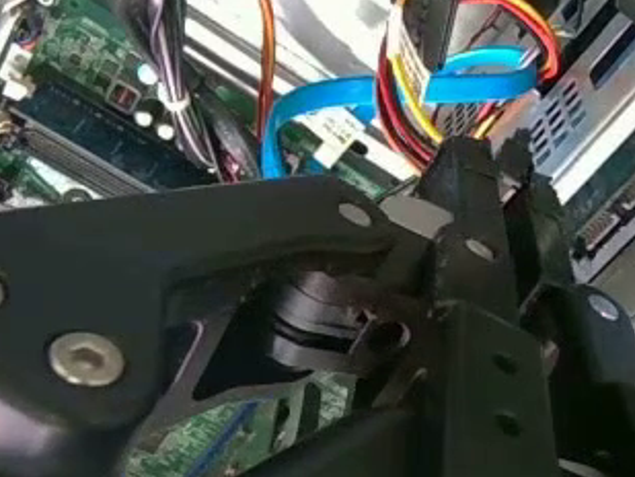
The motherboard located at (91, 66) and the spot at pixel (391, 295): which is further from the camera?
the motherboard located at (91, 66)
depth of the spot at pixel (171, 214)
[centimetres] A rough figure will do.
10 centimetres
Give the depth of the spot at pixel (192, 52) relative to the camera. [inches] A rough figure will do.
13 inches
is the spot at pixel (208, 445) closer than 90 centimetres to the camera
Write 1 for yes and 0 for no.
1
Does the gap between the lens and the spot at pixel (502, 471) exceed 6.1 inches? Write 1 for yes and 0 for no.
0
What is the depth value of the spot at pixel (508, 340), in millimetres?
93 millimetres
